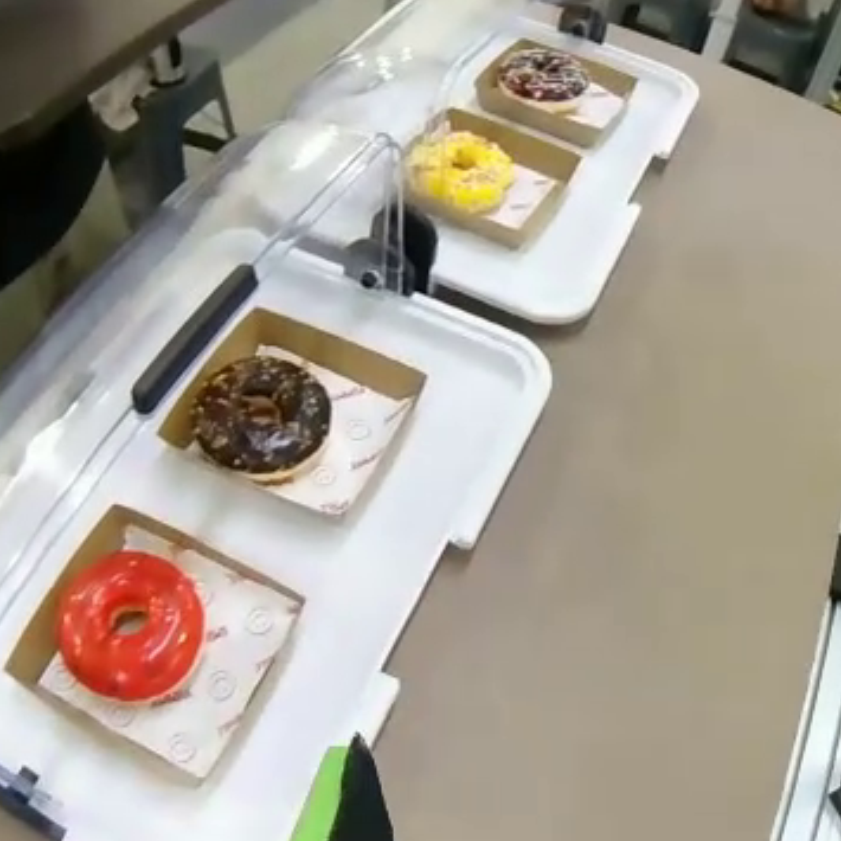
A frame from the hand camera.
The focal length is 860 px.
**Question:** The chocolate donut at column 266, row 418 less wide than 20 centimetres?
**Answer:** yep

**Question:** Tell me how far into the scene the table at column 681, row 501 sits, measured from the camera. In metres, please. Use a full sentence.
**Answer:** The table at column 681, row 501 is at a depth of 0.614 metres.

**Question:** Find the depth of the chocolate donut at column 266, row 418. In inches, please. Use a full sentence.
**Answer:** The camera is separated from the chocolate donut at column 266, row 418 by 21.5 inches.

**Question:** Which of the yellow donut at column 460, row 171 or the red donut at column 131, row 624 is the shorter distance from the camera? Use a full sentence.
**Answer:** Measured from the camera, the closer of the yellow donut at column 460, row 171 and the red donut at column 131, row 624 is the red donut.

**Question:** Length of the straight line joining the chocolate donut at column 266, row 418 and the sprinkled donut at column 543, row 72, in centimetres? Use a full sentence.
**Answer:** A straight line from the chocolate donut at column 266, row 418 to the sprinkled donut at column 543, row 72 would be 50.5 centimetres long.

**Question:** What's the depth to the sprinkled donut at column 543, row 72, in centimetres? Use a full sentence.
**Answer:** Relative to the camera, the sprinkled donut at column 543, row 72 sits at a depth of 81.9 centimetres.

